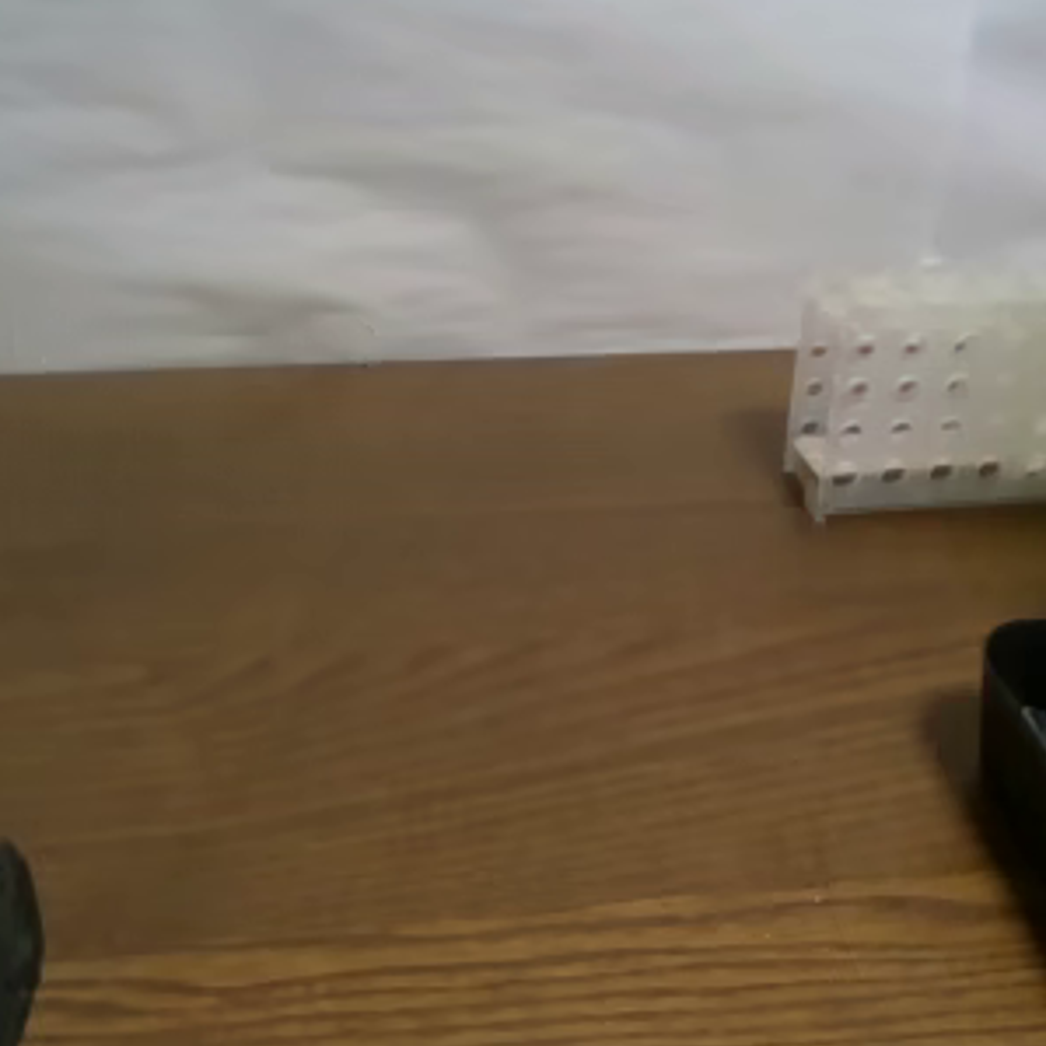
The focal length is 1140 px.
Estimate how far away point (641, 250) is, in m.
0.619
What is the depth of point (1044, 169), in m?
0.624
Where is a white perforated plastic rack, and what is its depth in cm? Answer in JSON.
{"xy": [998, 386], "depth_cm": 47.6}
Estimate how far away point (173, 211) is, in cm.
57.7
